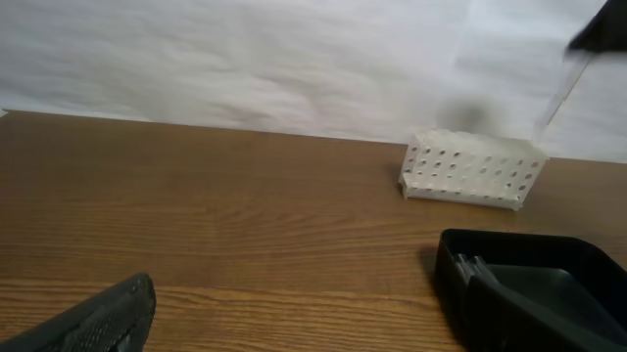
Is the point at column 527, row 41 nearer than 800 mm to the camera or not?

Yep

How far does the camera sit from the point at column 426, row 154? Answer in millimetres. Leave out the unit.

456

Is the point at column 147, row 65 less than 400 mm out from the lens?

Nope

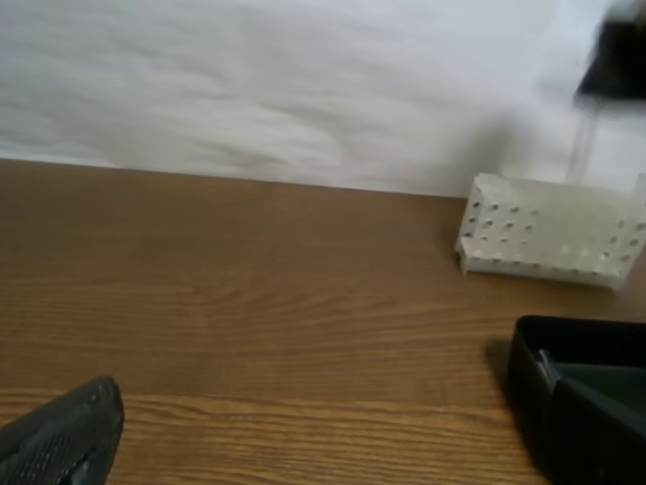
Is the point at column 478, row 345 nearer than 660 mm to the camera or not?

Yep

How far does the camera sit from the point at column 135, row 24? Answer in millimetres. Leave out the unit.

537

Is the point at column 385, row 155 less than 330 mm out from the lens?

Nope

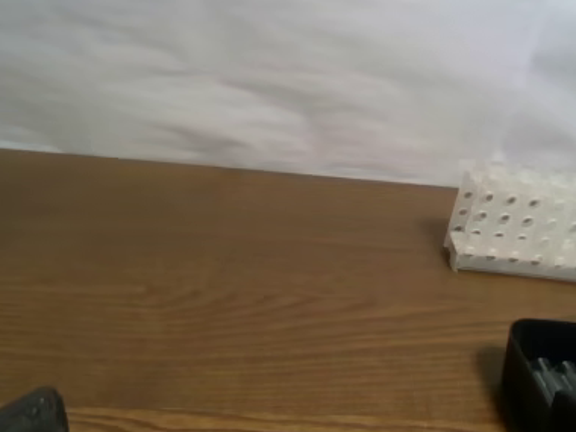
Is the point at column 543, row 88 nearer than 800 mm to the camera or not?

Yep

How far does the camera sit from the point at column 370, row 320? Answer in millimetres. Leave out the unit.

391

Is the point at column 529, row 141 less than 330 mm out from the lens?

Nope

